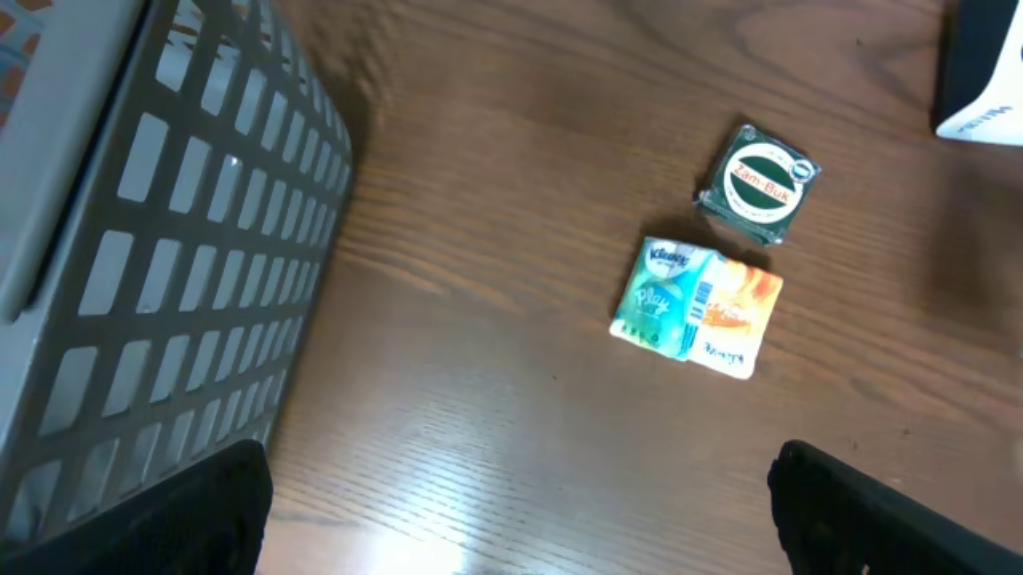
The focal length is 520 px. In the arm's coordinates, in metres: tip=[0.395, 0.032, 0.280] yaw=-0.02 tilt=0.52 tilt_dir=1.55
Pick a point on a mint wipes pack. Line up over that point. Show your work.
Mint wipes pack: pixel (662, 309)
Spot straight below the gripper: (514, 360)
Gap right in the picture ≈ 0.096 m
Gap up in the picture ≈ 0.037 m
Picture right, in the arm's axes = (cos(yaw), sin(yaw)) = (cos(-0.02), sin(-0.02)) = (1.000, -0.020)
Picture up, in the arm's axes = (-sin(yaw), cos(yaw)) = (0.020, 1.000)
Move = gap right · picture right + gap up · picture up = 0.096 · (1.000, -0.020) + 0.037 · (0.020, 1.000) = (0.097, 0.035) m
Goal = tip + move = (0.395, 0.032) + (0.097, 0.035) = (0.492, 0.067) m
Distance to move = √(0.097² + 0.035²) = 0.103 m
Lined up already (within 0.02 m)? 0.103 ≥ 0.02, so no
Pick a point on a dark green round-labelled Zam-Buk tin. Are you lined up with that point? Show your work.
Dark green round-labelled Zam-Buk tin: pixel (764, 174)
Spot straight below the gripper: (514, 360)
Gap right in the picture ≈ 0.172 m
Gap up in the picture ≈ 0.131 m
Picture right, in the arm's axes = (cos(yaw), sin(yaw)) = (cos(-0.02), sin(-0.02)) = (1.000, -0.020)
Picture up, in the arm's axes = (-sin(yaw), cos(yaw)) = (0.020, 1.000)
Move = gap right · picture right + gap up · picture up = 0.172 · (1.000, -0.020) + 0.131 · (0.020, 1.000) = (0.175, 0.128) m
Goal = tip + move = (0.395, 0.032) + (0.175, 0.128) = (0.570, 0.160) m
Distance to move = √(0.175² + 0.128²) = 0.217 m
Lined up (within 0.02 m)? 0.217 ≥ 0.02, so no
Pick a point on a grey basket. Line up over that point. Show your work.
Grey basket: pixel (176, 144)
Spot straight below the gripper: (514, 360)
Gap right in the picture ≈ -0.112 m
Gap up in the picture ≈ 0.084 m
Picture right, in the arm's axes = (cos(yaw), sin(yaw)) = (cos(-0.02), sin(-0.02)) = (1.000, -0.020)
Picture up, in the arm's axes = (-sin(yaw), cos(yaw)) = (0.020, 1.000)
Move = gap right · picture right + gap up · picture up = -0.112 · (1.000, -0.020) + 0.084 · (0.020, 1.000) = (-0.110, 0.086) m
Goal = tip + move = (0.395, 0.032) + (-0.110, 0.086) = (0.285, 0.118) m
Distance to move = √((-0.110)² + 0.086²) = 0.140 m
Lined up already (within 0.02 m)? 0.140 ≥ 0.02, so no
